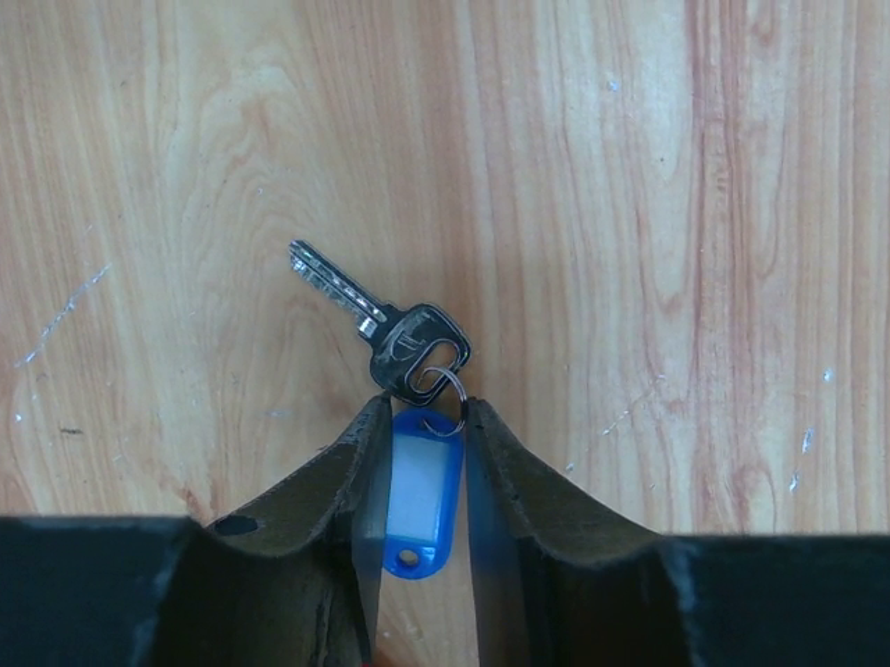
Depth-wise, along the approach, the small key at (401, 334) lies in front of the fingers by 1.4 cm.
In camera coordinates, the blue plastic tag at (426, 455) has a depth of 14.3 cm.
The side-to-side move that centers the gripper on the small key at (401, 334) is 0.7 cm to the left.
